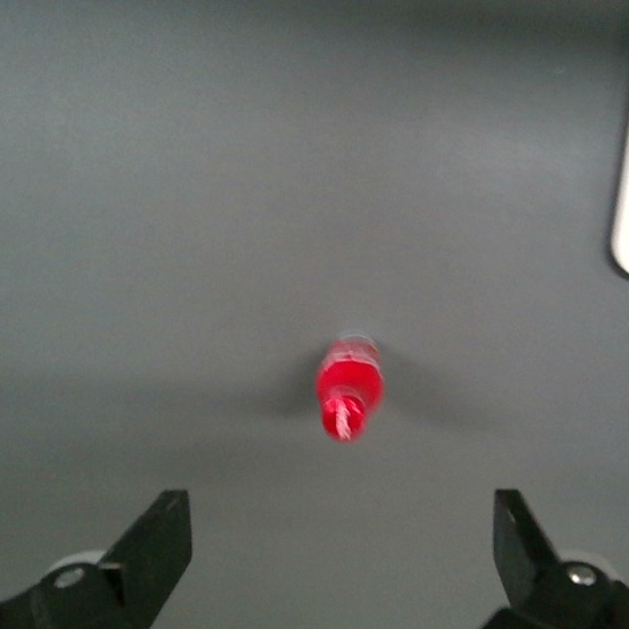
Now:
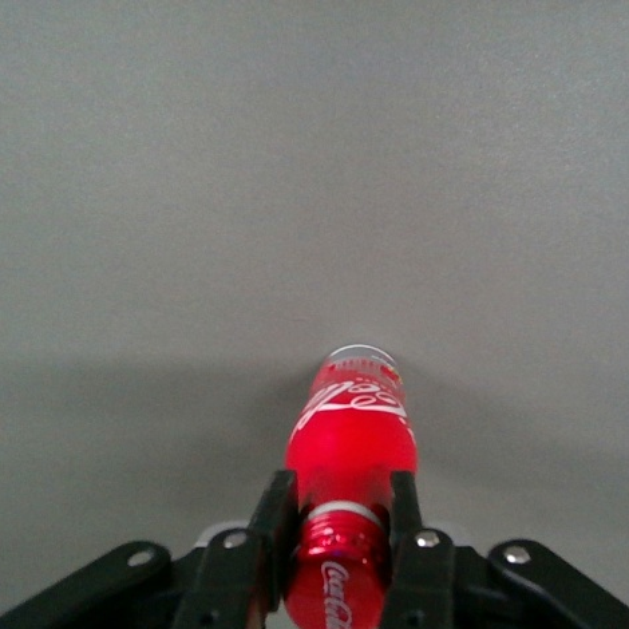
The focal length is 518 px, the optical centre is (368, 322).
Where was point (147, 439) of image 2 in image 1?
[224, 394]
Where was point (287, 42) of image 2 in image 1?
[327, 160]
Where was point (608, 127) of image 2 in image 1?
[513, 220]
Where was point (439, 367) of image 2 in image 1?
[408, 357]
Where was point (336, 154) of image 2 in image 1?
[352, 227]
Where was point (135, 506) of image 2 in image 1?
[213, 437]
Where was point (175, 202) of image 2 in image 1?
[254, 249]
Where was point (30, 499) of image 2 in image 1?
[145, 430]
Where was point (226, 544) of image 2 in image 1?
on the gripper
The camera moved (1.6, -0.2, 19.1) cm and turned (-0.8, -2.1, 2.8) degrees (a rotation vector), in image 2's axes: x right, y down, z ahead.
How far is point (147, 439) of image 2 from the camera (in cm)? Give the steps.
Match in image 1: (224, 394)
Lens distortion: small
With the camera's turn undone = (224, 394) rotated by (0.8, 2.1, -2.8) degrees = (248, 392)
Shift in x = 248 − 147 = 101 px
Pixels from centre = 248 − 368 = -120 px
Depth = (focal length × move right − pixels from centre × move ahead) ÷ shift = (518 × 1.6 − (-120) × 19.1) ÷ 101 = (828.8 − (-2292)) ÷ 101 = 3120.8 ÷ 101 = 30.9 cm
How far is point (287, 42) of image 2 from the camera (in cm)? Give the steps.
Match in image 1: (327, 160)
Lens distortion: small
With the camera's turn undone = (327, 160) rotated by (0.8, 2.1, -2.8) degrees = (338, 154)
Shift in y = 154 − 42 = 112 px
Pixels from centre = 154 − 322 = -168 px
Depth = (focal length × move down − pixels from centre × move ahead) ÷ shift = (518 × (-0.2) − (-168) × 19.1) ÷ 112 = (-103.6 − (-3208.8)) ÷ 112 = 3105.2 ÷ 112 = 27.7 cm
